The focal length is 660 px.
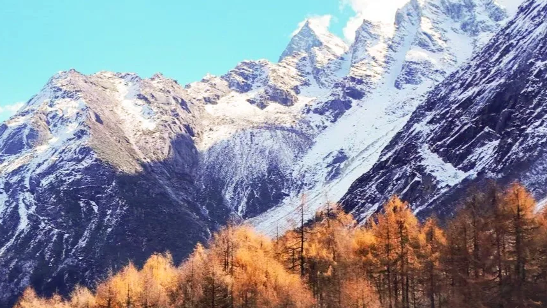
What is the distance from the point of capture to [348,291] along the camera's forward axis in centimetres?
7534

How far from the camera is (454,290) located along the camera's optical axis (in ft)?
270

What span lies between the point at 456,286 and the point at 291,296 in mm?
20553

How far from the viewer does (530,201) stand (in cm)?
8472

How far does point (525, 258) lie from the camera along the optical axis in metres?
83.0

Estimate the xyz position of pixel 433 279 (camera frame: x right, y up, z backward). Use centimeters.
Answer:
(1858, -1515, -8276)

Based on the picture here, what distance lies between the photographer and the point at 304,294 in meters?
78.7

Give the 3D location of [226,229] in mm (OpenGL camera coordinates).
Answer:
(-5749, -9039, -78191)

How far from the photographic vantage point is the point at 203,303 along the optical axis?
257 feet

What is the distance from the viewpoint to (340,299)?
249ft

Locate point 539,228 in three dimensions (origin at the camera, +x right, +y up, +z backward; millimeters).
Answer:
(30697, -8980, -83973)

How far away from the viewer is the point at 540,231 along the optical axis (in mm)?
83905

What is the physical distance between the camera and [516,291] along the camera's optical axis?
7974 centimetres
